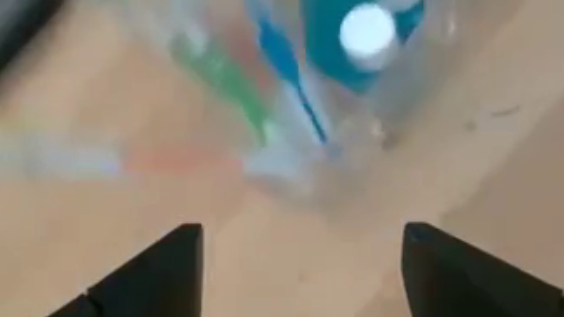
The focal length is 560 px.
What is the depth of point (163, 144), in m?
0.37
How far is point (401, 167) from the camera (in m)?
0.31
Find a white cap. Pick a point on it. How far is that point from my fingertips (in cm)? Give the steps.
Where the fingertips would meet: pixel (299, 242), depth: about 11.0 cm
White cap: pixel (368, 28), depth: about 23.3 cm
Forward = object depth - fingertip depth = 23.3 - 11.0 = 12.3 cm
Right of the fingertips: about 4.0 cm
Down from the fingertips: about -6.7 cm
Total distance = sqrt(forward^2 + right^2 + down^2) = sqrt(12.3^2 + 4.0^2 + (-6.7)^2) = 14.6 cm
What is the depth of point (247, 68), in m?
0.36
